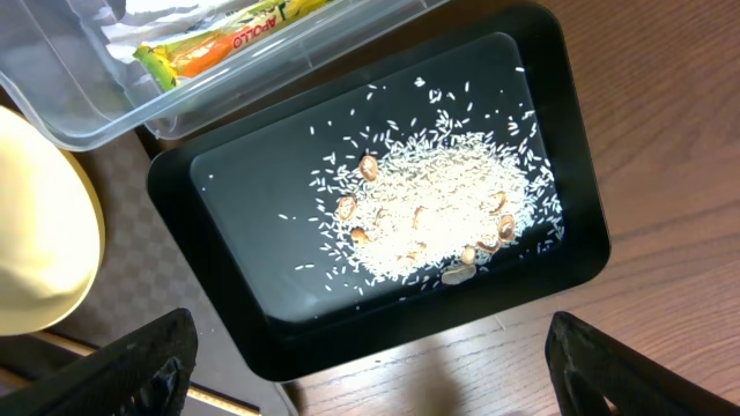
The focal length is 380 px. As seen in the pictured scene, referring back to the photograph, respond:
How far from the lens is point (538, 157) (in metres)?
0.270

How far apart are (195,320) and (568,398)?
0.299m

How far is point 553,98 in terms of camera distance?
0.242 m

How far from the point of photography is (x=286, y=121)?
0.265m

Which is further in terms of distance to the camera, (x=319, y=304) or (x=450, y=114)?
(x=319, y=304)

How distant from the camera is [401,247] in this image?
28.9 cm

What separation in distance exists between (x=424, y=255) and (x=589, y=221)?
11.8cm

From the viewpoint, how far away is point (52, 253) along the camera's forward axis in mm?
292

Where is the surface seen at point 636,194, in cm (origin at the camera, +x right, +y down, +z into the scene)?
(20.4, -0.9, 28.1)

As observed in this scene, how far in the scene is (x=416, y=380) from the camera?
1.085ft

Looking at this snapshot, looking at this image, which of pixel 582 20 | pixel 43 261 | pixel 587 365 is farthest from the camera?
pixel 43 261

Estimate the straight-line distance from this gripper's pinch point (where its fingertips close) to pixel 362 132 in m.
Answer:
0.192

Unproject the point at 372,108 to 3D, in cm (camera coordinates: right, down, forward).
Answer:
(0.4, -6.9, 26.2)

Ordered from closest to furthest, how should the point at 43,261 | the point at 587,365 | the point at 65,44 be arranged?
the point at 587,365 → the point at 65,44 → the point at 43,261

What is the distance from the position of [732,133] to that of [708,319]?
0.155 meters

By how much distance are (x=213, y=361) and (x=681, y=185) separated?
0.400 metres

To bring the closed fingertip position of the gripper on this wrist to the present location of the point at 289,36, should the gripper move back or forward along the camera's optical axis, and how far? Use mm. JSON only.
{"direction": "forward", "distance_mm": 64}

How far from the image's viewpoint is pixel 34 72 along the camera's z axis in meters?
0.171

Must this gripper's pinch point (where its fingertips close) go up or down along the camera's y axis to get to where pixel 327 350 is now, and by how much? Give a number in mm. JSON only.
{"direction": "down", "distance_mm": 80}

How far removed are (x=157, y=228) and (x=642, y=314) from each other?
1.308 ft

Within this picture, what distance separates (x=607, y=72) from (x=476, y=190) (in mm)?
119

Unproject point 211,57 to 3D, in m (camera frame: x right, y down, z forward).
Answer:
(-0.099, -0.095, 0.238)

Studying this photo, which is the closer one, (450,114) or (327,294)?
(450,114)

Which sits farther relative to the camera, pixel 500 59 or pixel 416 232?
pixel 416 232

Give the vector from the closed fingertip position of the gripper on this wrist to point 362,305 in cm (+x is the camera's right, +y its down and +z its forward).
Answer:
(-0.3, 4.6, 21.1)

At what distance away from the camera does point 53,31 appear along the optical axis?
0.208 m

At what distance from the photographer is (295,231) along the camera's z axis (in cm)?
28.8
